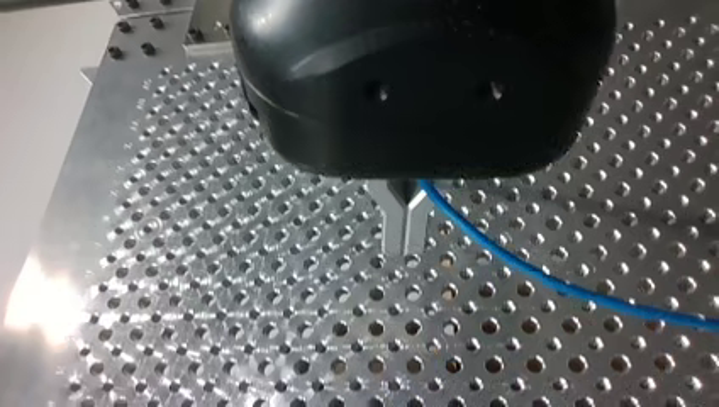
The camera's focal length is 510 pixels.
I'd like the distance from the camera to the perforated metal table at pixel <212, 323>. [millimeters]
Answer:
297
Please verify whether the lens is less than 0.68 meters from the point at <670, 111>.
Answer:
yes
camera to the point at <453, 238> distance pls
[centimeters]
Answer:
29.8
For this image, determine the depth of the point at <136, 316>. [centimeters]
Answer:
30.6
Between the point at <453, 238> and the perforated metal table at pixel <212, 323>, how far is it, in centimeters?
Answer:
14.7
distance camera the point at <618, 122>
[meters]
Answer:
0.318
